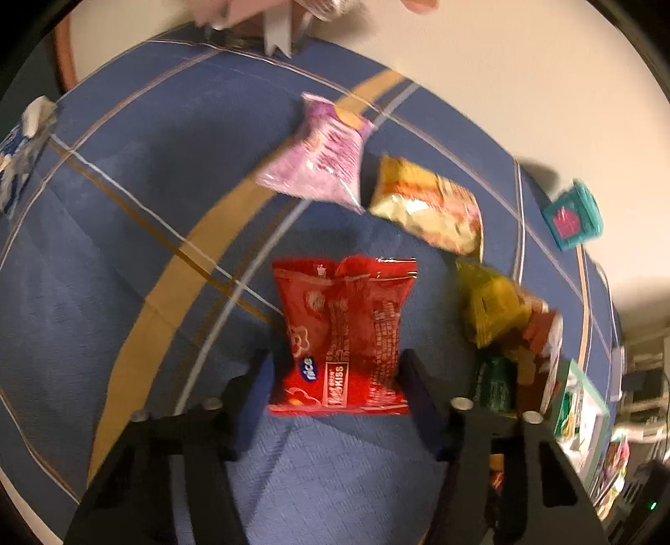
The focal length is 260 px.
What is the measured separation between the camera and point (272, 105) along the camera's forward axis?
18.2 cm

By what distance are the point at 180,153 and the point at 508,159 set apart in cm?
41.5

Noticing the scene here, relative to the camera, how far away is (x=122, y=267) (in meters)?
0.116

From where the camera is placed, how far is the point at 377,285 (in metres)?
0.111

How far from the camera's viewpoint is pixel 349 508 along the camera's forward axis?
114mm

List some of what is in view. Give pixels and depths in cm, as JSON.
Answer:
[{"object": "blue checked tablecloth", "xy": [125, 209], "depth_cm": 12.4}]

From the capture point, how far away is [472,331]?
15.1cm

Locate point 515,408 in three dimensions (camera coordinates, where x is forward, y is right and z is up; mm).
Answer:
(135, 131, -86)

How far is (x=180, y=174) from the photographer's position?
14.2 cm

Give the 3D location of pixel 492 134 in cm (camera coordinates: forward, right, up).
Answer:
(29.1, 24.8, 23.8)

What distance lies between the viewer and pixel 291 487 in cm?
11.1

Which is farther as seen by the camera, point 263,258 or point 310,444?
point 263,258

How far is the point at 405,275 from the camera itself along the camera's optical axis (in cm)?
11.2

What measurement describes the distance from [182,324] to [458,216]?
184 millimetres

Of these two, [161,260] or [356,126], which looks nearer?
[161,260]

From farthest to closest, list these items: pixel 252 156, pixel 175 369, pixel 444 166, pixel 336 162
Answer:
pixel 444 166, pixel 252 156, pixel 336 162, pixel 175 369

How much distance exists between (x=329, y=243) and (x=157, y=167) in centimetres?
13.9

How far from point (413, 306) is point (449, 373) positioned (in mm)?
54
